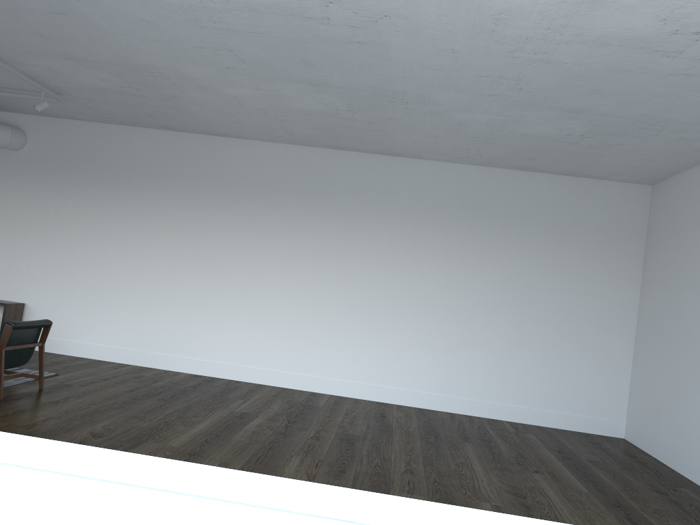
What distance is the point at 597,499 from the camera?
4.81m

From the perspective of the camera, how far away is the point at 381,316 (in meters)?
7.93

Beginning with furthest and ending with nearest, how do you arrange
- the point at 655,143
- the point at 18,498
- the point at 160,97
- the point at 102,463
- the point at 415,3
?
the point at 160,97 > the point at 655,143 > the point at 415,3 > the point at 18,498 > the point at 102,463

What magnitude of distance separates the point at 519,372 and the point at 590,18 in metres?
5.02

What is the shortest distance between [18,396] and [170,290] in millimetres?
2774

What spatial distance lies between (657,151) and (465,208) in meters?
2.41

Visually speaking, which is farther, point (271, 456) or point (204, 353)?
point (204, 353)

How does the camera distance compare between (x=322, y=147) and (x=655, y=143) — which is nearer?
(x=655, y=143)

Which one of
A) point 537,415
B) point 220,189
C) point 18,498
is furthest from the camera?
point 220,189

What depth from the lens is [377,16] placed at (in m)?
4.06

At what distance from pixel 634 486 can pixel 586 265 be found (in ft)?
10.3

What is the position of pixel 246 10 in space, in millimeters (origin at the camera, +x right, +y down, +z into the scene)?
(-726, -1765, 4247)

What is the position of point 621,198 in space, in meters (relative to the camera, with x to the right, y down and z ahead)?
(3.48, -0.82, 7.77)

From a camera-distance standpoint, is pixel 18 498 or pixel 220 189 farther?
pixel 220 189

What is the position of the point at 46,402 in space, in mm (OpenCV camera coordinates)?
(-2763, 1277, 5512)

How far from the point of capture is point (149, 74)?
19.6ft

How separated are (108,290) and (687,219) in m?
7.22

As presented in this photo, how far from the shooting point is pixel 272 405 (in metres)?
6.73

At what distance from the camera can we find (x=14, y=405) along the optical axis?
17.3ft

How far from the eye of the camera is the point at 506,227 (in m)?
7.87

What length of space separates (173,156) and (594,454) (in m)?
6.38

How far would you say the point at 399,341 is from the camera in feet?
25.9

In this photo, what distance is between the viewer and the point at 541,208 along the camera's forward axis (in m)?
7.84
